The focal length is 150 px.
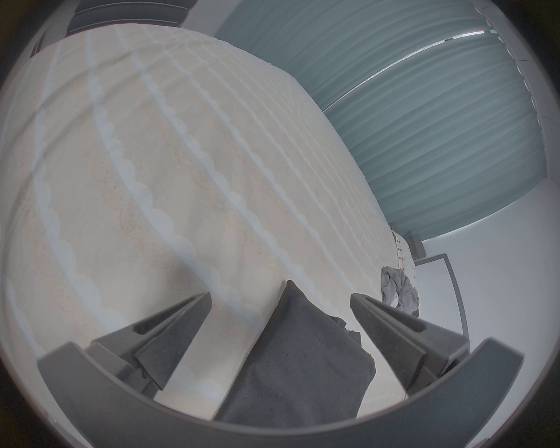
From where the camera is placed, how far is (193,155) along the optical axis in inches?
5.40

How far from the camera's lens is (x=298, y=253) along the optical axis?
20.0 centimetres

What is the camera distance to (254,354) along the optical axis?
11.0 cm

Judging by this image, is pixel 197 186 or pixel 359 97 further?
pixel 359 97

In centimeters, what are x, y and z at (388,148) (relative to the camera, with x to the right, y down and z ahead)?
(92.8, -65.4, 103.6)

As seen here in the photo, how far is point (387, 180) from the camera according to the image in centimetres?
119.3

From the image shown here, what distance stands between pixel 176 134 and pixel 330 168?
406 mm

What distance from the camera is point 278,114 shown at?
12.42 inches

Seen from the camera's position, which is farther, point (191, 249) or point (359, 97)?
point (359, 97)

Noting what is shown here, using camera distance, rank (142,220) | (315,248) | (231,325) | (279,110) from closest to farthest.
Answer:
(142,220) → (231,325) → (315,248) → (279,110)

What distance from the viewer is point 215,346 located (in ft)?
0.313

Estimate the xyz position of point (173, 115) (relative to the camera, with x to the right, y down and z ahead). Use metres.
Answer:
(-0.124, -0.128, 0.129)

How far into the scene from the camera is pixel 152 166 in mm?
104

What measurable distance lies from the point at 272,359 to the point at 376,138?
1508 millimetres

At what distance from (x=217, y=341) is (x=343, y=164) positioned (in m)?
0.675

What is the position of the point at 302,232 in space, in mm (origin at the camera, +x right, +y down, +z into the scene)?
(34, 12, 221)

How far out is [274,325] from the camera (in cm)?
13.5

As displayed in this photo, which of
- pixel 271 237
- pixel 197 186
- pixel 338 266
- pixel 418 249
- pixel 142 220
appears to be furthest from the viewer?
pixel 418 249

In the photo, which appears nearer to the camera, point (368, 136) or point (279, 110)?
point (279, 110)

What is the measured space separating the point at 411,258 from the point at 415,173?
746mm

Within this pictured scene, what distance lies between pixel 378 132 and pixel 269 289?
1.461 m

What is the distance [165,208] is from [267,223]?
0.359ft

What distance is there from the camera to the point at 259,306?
13.6 centimetres
